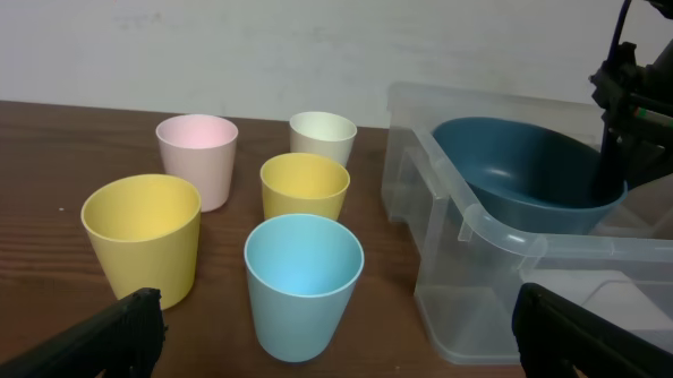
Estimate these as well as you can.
Check the distance from my fingertips to the ribbed yellow cup at [141, 213].
Answer: Roughly 246 mm
Can you confirm the blue cup at [304, 252] lies to the right of the end effector? Write 1 for yes and 0 for no.
Answer: 0
do i go right to grab the dark teal bowl at [526, 166]? Write 1 for yes and 0 for no.
Answer: 1
distance from camera to the dark teal bowl at [526, 166]?
Answer: Roughly 402 mm
With 90 mm more along my pointing direction, would I still be short of the blue cup at [304, 252]? Write 1 for yes and 0 for no.
Answer: 1
